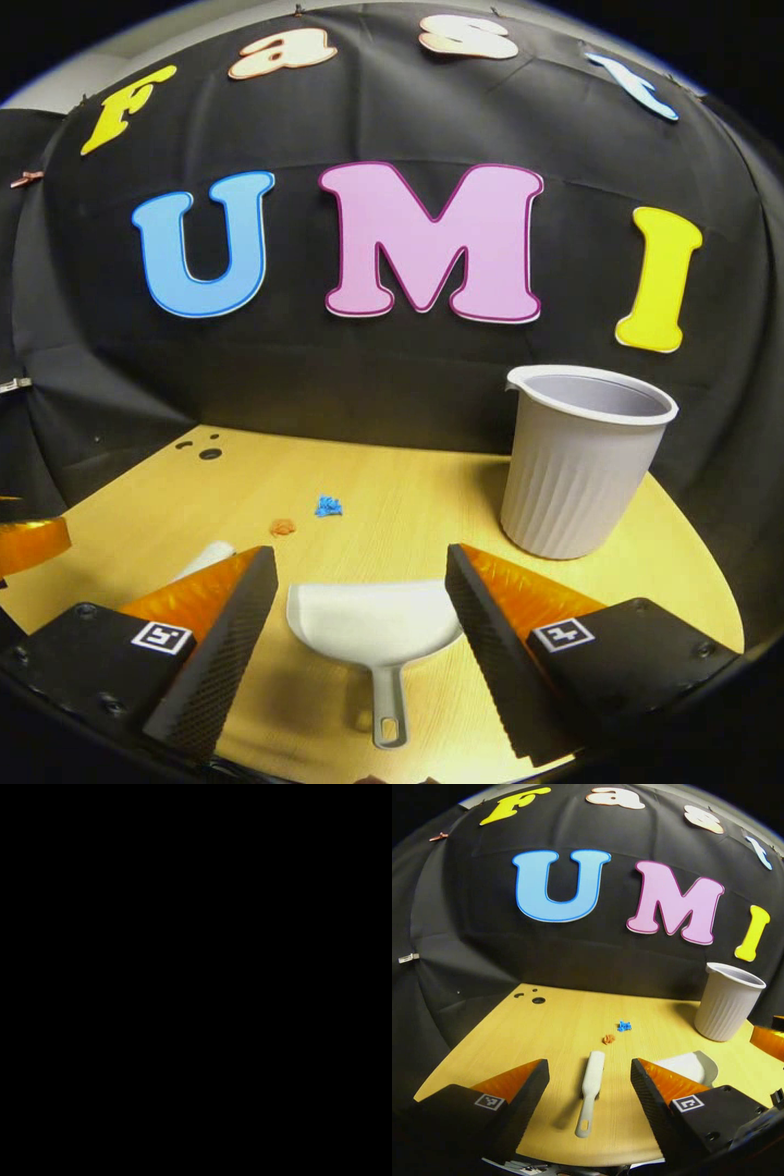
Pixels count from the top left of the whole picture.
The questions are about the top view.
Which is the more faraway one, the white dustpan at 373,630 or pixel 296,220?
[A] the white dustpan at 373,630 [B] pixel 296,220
[B] pixel 296,220
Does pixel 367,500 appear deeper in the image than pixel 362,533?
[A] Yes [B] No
[A] Yes
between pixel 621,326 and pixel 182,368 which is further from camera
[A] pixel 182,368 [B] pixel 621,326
[A] pixel 182,368
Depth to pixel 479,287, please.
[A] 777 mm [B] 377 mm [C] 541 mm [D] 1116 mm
[C] 541 mm
